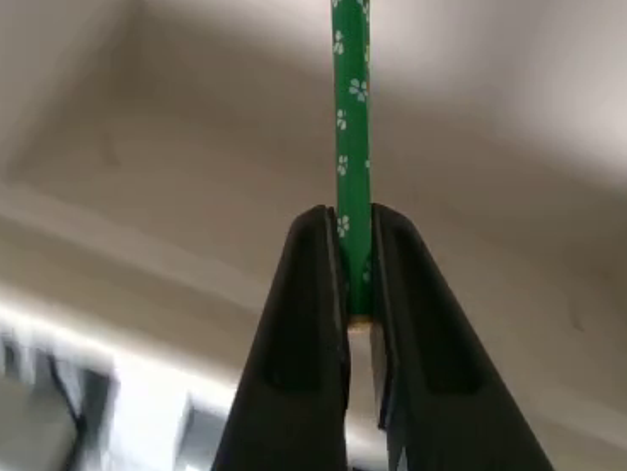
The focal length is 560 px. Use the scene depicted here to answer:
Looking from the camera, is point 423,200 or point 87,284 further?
point 423,200

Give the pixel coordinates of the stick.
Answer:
(350,34)

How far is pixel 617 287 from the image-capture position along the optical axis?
0.324 meters

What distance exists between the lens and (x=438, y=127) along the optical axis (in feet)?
1.059

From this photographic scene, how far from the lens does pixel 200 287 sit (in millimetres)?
234

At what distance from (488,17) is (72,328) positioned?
9.86 inches

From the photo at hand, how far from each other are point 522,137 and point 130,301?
232 millimetres

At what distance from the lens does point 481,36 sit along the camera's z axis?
298mm

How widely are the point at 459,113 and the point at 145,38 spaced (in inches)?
7.40

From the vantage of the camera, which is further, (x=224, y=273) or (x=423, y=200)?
(x=423, y=200)

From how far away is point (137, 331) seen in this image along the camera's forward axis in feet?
0.699

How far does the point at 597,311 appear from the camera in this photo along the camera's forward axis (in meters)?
0.309

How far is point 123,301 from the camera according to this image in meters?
0.221

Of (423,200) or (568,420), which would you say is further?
(423,200)

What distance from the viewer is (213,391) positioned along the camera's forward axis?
0.688 feet

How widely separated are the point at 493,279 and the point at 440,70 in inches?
4.68

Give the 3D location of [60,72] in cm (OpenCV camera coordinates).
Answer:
(-12.3, -7.9, 26.9)

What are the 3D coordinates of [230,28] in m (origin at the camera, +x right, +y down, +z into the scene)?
(-0.047, -0.118, 0.315)
